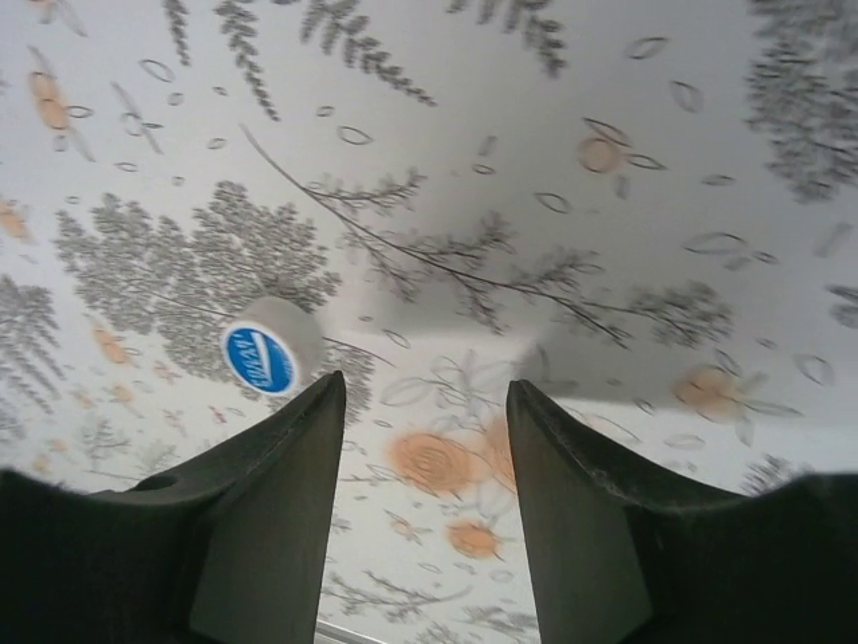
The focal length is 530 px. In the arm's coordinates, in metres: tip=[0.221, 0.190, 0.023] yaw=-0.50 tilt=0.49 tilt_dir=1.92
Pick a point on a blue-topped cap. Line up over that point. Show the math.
Blue-topped cap: pixel (270, 352)
Spot straight below the gripper: (440, 364)
Gap right in the picture ≈ -0.049 m
Gap up in the picture ≈ 0.003 m
Picture right, in the arm's axes = (cos(yaw), sin(yaw)) = (cos(-0.50), sin(-0.50)) = (0.878, -0.479)
Picture up, in the arm's axes = (-sin(yaw), cos(yaw)) = (0.479, 0.878)
Move = gap right * picture right + gap up * picture up = -0.049 * (0.878, -0.479) + 0.003 * (0.479, 0.878) = (-0.042, 0.026) m
Goal = tip + move = (0.221, 0.190) + (-0.042, 0.026) = (0.179, 0.216) m
Length of the move = sqrt((-0.042)^2 + 0.026^2) = 0.049 m
Lined up before the move (within 0.02 m)? 0.049 >= 0.02, so no
